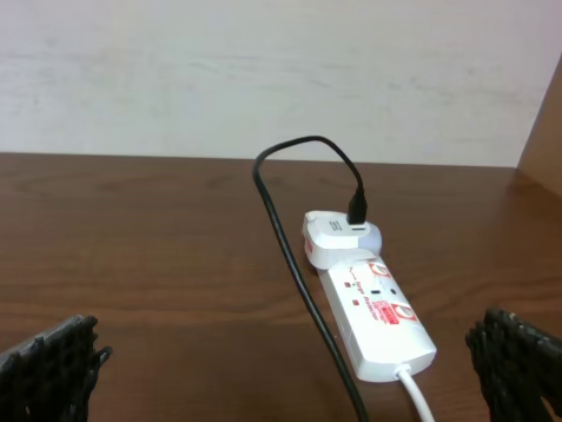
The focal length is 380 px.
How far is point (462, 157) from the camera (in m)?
0.69
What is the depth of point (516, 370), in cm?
8.0
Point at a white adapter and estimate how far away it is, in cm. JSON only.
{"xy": [390, 347], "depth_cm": 28.0}
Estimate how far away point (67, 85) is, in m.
0.54
